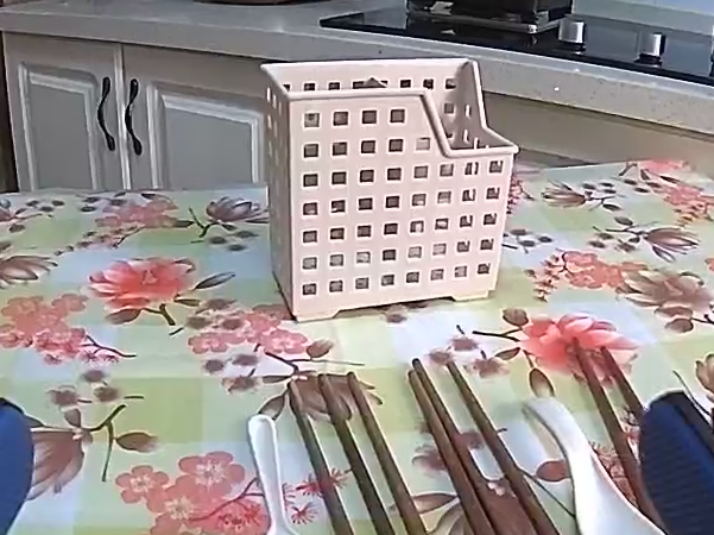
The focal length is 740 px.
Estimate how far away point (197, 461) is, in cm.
33.7
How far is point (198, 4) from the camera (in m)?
1.317
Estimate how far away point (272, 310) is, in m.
0.475
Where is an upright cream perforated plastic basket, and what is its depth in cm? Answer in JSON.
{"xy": [389, 190], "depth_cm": 44.2}
